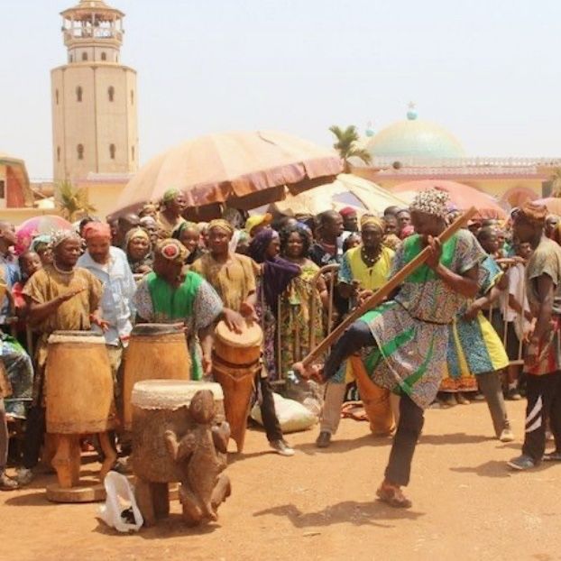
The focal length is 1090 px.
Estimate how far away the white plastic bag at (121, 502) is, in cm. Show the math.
Opposite edges: (121, 473), (121, 533)
Actual size ≈ 31.3 cm
Size in pixels = 533 − 473 = 60 px
Depth = focal length × actual size ÷ size in pixels = 1090 × 31.3 ÷ 60 = 568.6 cm
